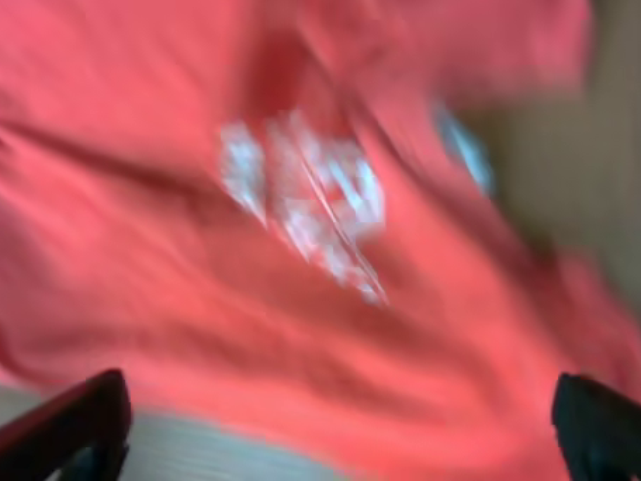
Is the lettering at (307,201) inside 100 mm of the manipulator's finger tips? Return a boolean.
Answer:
False
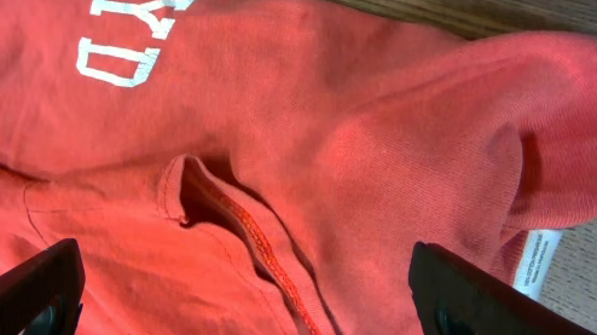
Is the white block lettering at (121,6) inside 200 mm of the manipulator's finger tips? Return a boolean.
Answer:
True
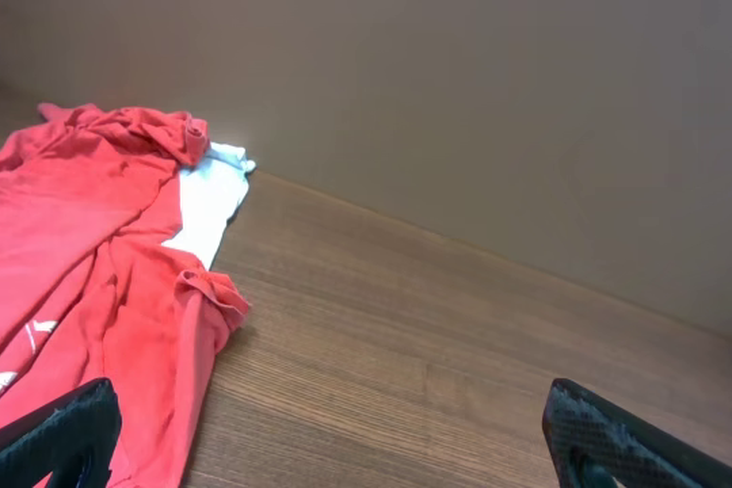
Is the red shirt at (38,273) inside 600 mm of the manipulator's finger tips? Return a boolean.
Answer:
True
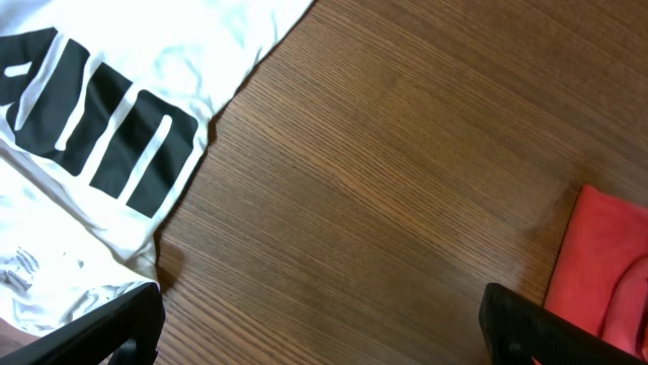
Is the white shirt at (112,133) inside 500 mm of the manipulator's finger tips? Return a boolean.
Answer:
True
